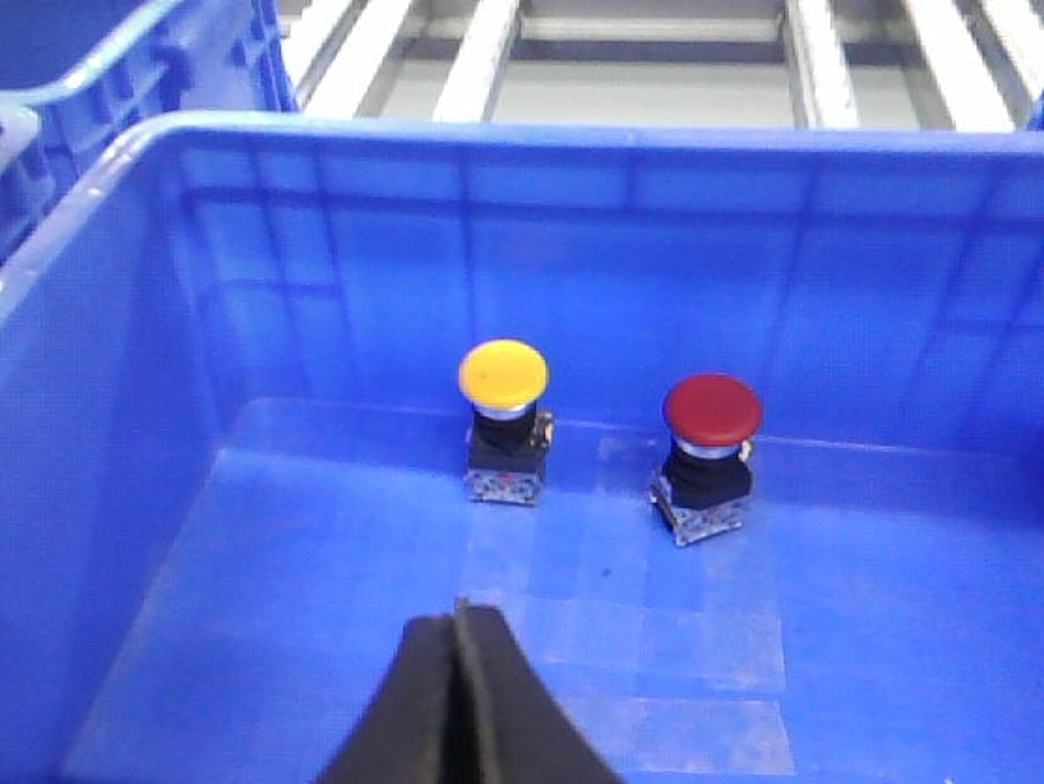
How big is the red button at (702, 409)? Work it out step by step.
Actual size ≈ 3.7 cm
Opposite edges: (664, 409), (761, 409)
Apparent size = 761 - 664 = 97 px
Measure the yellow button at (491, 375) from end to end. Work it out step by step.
Actual size ≈ 3.6 cm
Opposite edges: (460, 375), (546, 375)
Apparent size = 546 - 460 = 86 px
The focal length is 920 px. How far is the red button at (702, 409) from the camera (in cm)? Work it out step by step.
Depth = focal length * actual size / apparent size = 920 * 3.7 / 97 = 35.1 cm
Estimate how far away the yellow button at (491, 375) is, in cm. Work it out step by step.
Depth = focal length * actual size / apparent size = 920 * 3.6 / 86 = 38.5 cm
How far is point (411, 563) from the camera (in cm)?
41.2
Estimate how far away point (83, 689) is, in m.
0.361
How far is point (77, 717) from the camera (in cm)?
36.0
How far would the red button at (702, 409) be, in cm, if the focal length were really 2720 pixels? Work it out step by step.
Depth = focal length * actual size / apparent size = 2720 * 3.7 / 97 = 103.8 cm
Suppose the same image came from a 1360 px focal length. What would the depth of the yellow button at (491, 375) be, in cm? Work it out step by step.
Depth = focal length * actual size / apparent size = 1360 * 3.6 / 86 = 56.9 cm
